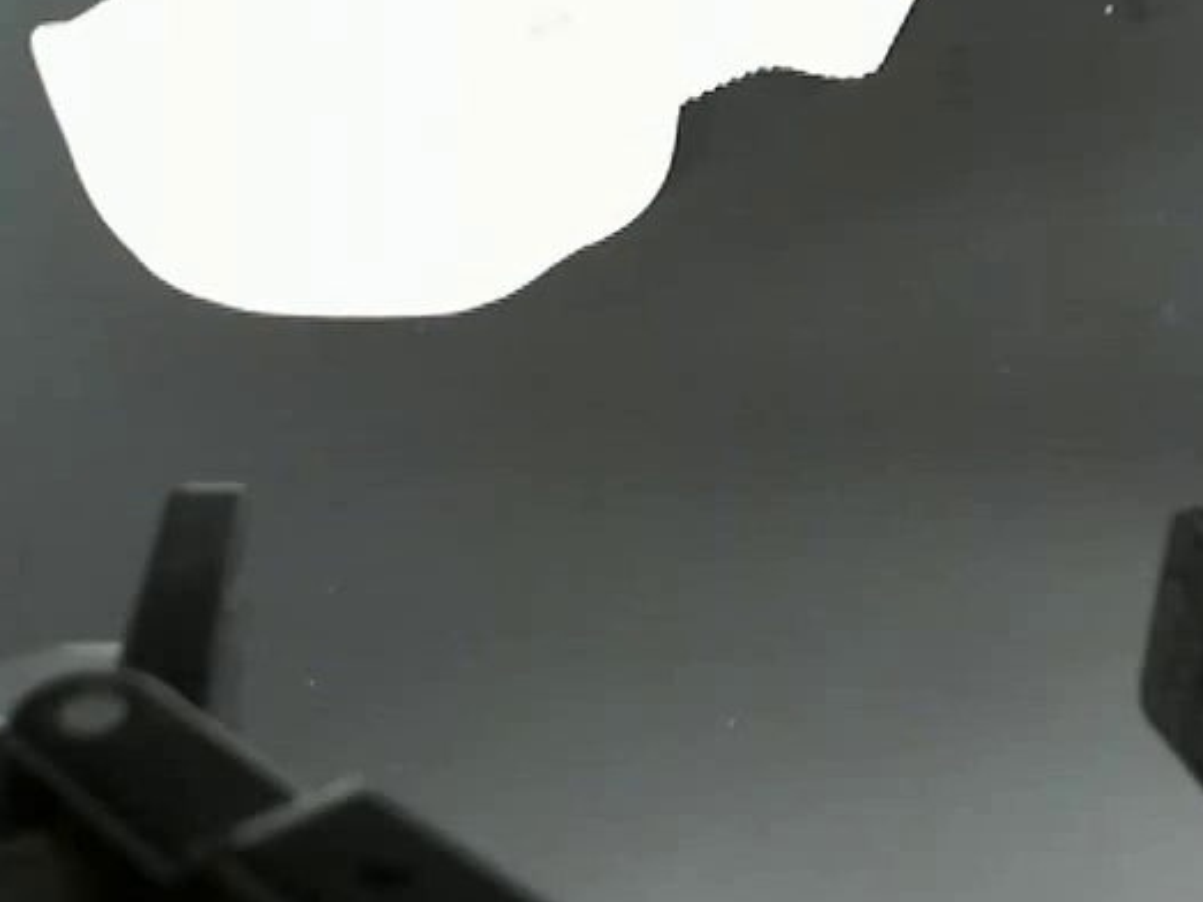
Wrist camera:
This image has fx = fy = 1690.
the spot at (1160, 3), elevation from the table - 0.0 cm
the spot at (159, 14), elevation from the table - 6.8 cm
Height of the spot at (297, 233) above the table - 7.1 cm
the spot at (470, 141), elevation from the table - 5.5 cm
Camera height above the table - 34.1 cm
